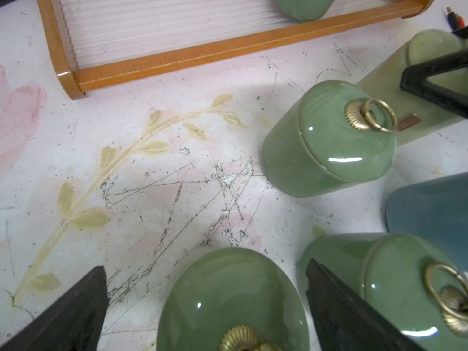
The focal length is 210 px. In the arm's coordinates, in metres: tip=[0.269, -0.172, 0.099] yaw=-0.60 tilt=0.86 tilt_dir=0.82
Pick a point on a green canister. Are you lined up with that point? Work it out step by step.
Green canister: pixel (232, 301)
Spot straight below the gripper: (207, 276)
Gap right in the picture ≈ 0.012 m
Gap up in the picture ≈ -0.010 m
Picture right, in the arm's axes = (cos(yaw), sin(yaw)) = (cos(-0.60), sin(-0.60)) = (0.825, -0.565)
Picture up, in the arm's axes = (-sin(yaw), cos(yaw)) = (0.565, 0.825)
Move = gap right × picture right + gap up × picture up = 0.012 × (0.825, -0.565) + (-0.010) × (0.565, 0.825) = (0.004, -0.015) m
New position = tip + move = (0.269, -0.172) + (0.004, -0.015) = (0.273, -0.187) m
Length of the move = √(0.004² + (-0.015)²) = 0.016 m
Lined up (within 0.02 m)? 0.016 < 0.02, so yes
